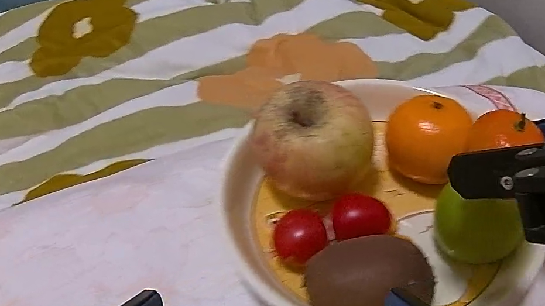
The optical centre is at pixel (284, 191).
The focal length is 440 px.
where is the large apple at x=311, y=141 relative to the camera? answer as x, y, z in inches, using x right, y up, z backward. (0.8, 1.2, -9.1)
